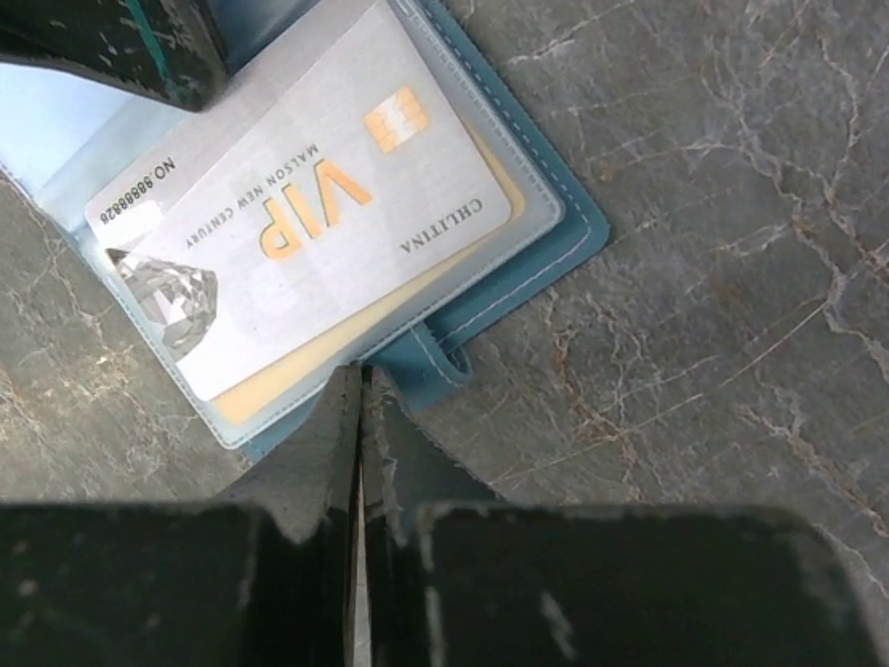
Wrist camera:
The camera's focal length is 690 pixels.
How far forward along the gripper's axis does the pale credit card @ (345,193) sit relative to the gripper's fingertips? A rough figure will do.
approx. 0.02 m
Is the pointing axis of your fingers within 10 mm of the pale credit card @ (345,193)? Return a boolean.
false
